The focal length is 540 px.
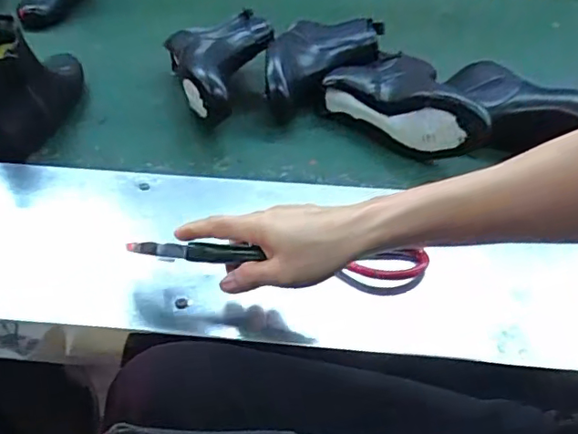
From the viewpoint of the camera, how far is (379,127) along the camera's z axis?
0.77 metres

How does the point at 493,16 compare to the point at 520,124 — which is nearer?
the point at 520,124

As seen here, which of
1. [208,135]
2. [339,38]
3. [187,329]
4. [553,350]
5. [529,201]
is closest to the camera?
[529,201]

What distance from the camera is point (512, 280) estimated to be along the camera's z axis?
62.7 centimetres

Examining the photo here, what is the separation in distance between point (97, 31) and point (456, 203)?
31.22 inches

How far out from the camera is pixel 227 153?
72.0 centimetres

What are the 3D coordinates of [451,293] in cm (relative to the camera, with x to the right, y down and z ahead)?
(18.1, 9.1, 63.1)

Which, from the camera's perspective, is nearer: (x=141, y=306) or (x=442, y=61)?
(x=141, y=306)

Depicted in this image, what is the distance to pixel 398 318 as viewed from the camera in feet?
2.08

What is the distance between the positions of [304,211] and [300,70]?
0.47 metres

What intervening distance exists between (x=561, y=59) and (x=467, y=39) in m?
0.17

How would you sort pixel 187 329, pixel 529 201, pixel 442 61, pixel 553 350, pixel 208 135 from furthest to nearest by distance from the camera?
pixel 442 61
pixel 208 135
pixel 553 350
pixel 187 329
pixel 529 201

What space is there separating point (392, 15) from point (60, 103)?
70.5 cm

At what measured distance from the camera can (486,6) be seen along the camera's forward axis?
1.19m

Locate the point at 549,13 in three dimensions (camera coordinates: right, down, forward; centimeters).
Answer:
(47.7, -36.7, 116.2)

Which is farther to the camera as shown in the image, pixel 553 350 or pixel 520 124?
pixel 520 124

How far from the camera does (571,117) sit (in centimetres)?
74.3

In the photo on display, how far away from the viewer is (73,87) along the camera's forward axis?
2.519ft

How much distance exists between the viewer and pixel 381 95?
0.75m

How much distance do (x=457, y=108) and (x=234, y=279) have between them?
1.257 feet

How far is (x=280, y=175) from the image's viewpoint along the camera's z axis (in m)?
0.68

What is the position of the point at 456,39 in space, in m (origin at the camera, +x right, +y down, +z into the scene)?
(0.302, -0.318, 1.126)

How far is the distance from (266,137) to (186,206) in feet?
0.63
